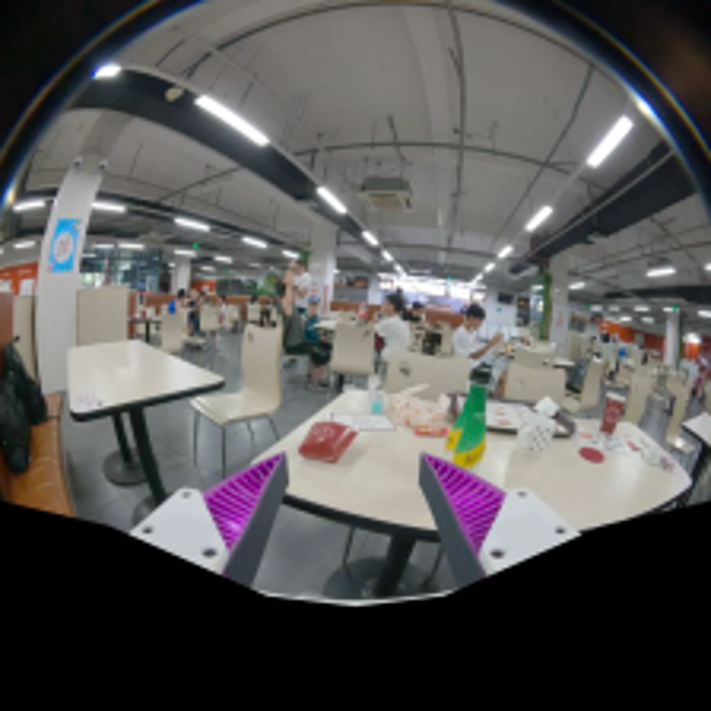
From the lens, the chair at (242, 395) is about 5.3 ft away.
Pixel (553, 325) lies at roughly 19.5 ft from the camera.
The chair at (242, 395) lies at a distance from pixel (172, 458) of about 2.2 ft.
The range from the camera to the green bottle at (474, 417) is 1.3 ft.
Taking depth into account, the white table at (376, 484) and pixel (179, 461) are 5.2 ft apart.
